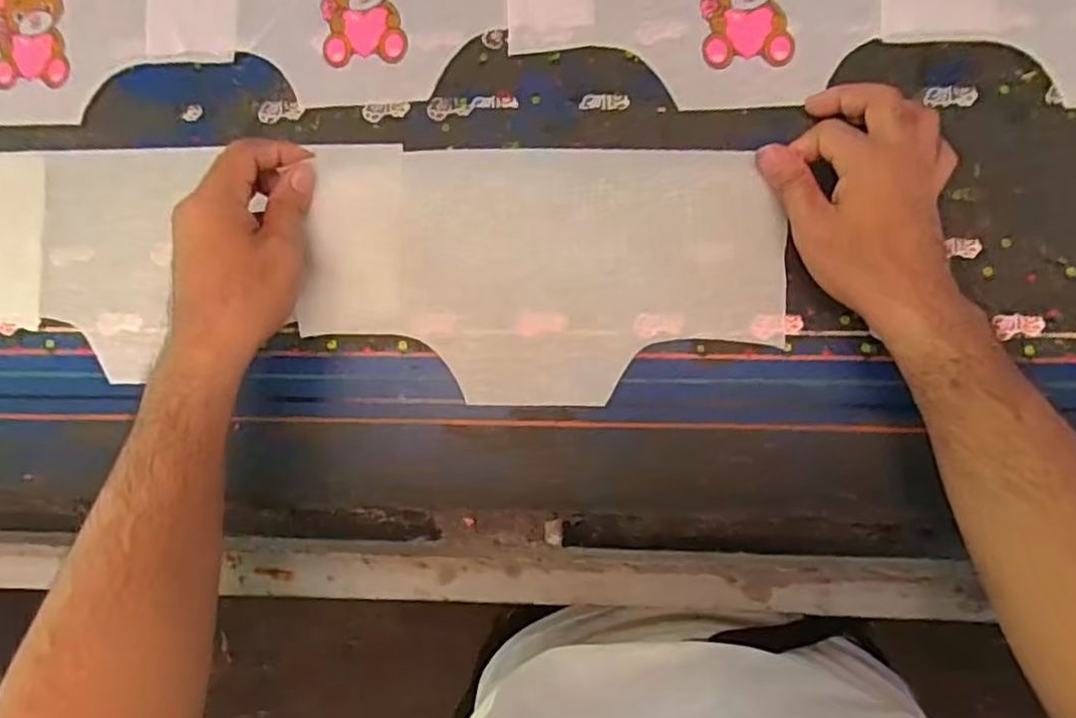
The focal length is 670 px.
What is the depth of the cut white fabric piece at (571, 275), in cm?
45.5
